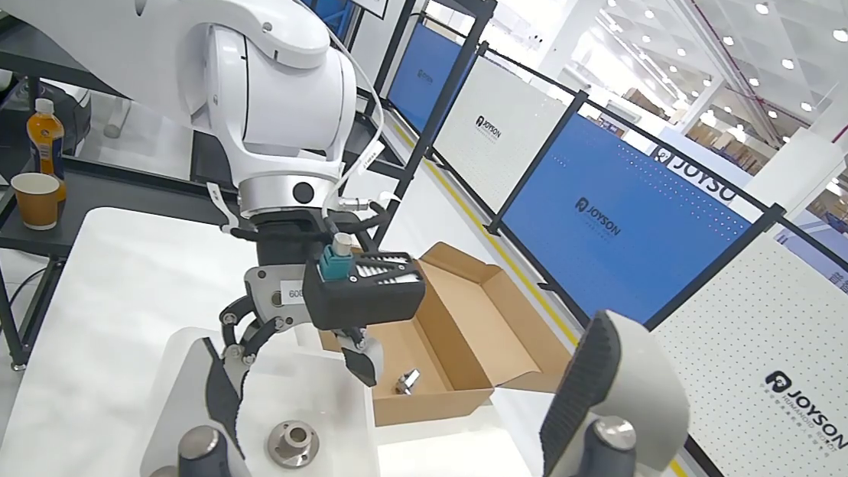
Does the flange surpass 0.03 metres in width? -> yes
